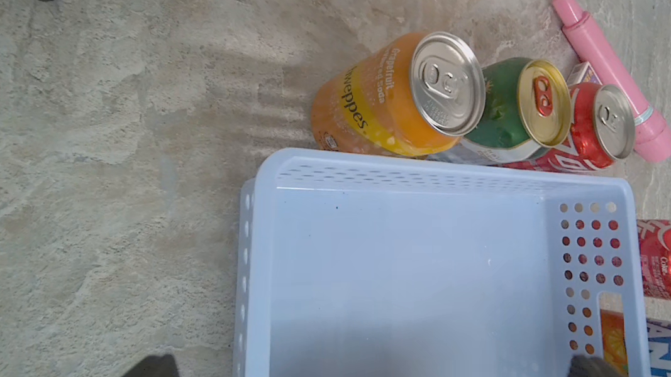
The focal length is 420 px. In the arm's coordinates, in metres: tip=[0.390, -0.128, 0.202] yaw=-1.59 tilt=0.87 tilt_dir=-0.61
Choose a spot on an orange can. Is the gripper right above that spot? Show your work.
Orange can: pixel (402, 104)
Spot straight below the gripper: (199, 286)
Error right in the picture: about 0.068 m
Error up in the picture: about 0.087 m
Picture right, in the arm's axes = (cos(yaw), sin(yaw)) = (cos(-1.59), sin(-1.59)) = (-0.019, -1.000)
Picture up, in the arm's axes = (-sin(yaw), cos(yaw)) = (1.000, -0.019)
Move = error right * picture right + error up * picture up = 0.068 * (-0.019, -1.000) + 0.087 * (1.000, -0.019) = (0.086, -0.070) m
Goal = tip + move = (0.390, -0.128) + (0.086, -0.070) = (0.476, -0.198) m
Length of the move = sqrt(0.086^2 + (-0.070)^2) = 0.111 m
Lined up (within 0.02 m)? 0.111 >= 0.02, so no
